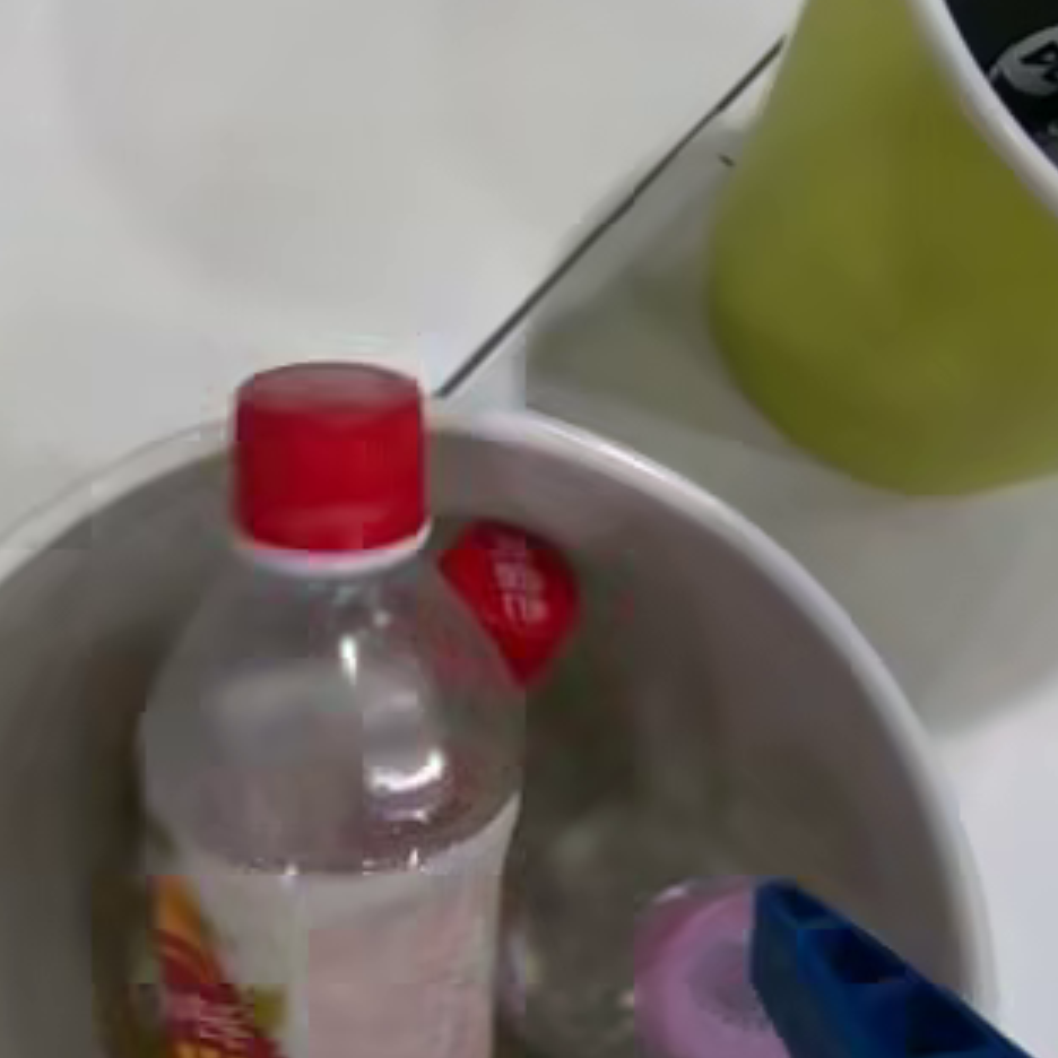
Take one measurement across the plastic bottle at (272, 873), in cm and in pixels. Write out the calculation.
Physical span ≈ 6.3 cm
Edge pixels: (144, 868), (499, 884)
Span in the image = √((499 − 144)² + (884 − 868)²) = 355 px
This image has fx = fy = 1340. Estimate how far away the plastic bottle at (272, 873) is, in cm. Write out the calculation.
Depth = focal length × physical span / span in the image = 1340 × 6.3 / 355 = 23.8 cm
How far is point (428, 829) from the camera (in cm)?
22.0
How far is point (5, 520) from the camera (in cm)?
46.5
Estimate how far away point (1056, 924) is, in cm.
44.5
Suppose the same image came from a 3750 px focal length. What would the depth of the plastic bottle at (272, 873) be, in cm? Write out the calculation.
Depth = focal length × physical span / span in the image = 3750 × 6.3 / 355 = 66.5 cm
